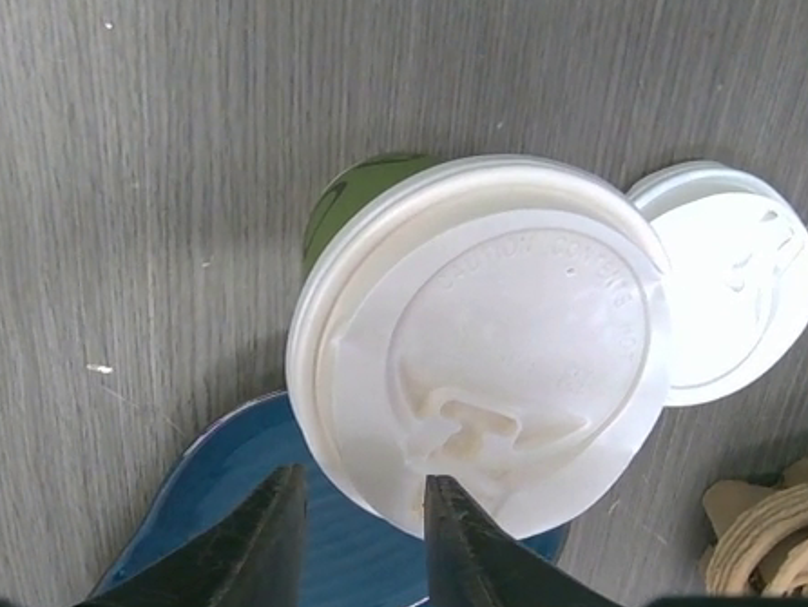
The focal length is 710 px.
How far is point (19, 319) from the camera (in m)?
0.240
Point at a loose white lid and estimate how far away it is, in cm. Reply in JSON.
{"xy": [734, 285], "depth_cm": 25.5}
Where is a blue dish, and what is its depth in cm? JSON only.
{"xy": [334, 602], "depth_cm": 30.8}
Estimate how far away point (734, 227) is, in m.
0.243
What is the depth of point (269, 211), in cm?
24.0
